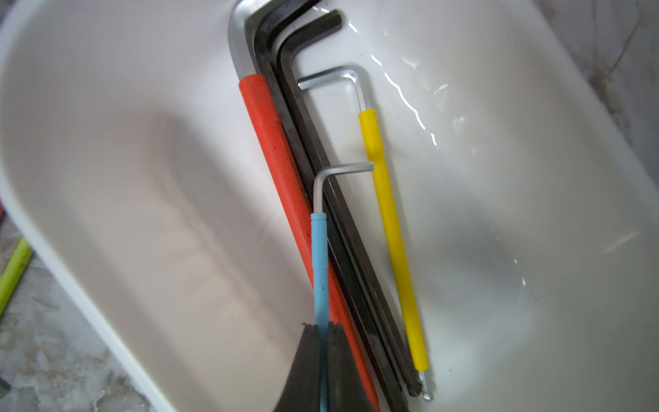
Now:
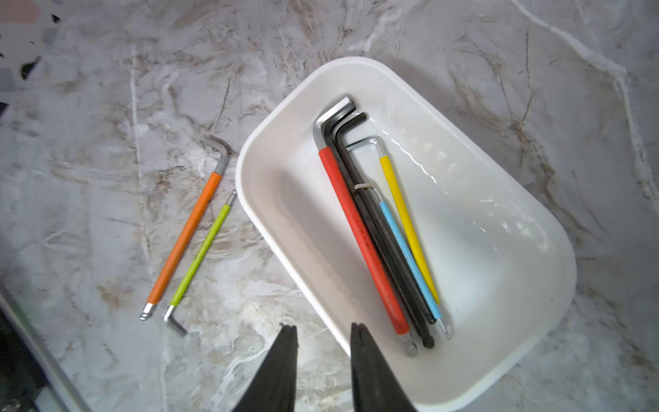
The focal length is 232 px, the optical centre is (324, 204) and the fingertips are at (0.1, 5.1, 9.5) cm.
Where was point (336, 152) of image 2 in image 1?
[278, 89]
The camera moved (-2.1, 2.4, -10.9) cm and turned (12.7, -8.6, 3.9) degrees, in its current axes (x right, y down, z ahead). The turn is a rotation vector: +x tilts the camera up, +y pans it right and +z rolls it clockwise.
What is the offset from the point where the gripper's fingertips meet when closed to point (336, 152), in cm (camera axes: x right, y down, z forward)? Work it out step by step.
In image 1: (278, 89)
Lens distortion: small
With the camera's turn undone = (278, 89) rotated by (-12.7, 8.6, -3.9) degrees = (310, 151)
Parallax in x = 310 - 336 = -26 px
Pixels from centre = 310 - 324 = -14 px
Depth = (focal length · move right - pixels from centre · move ahead) / parallax = (232 · (-2.1) - (-14) · (-10.9)) / (-26) = (-487.2 - 152.6) / (-26) = -639.8 / (-26) = 24.6 cm
Right of the camera ≈ 1.3 cm
Down from the camera ≈ -5.2 cm
Offset = (right, down, depth) - fingertips = (1.3, -5.2, 24.6) - (0.1, 5.1, 9.5) = (1.2, -10.3, 15.1) cm
Would the fingertips close on that exact spot? no
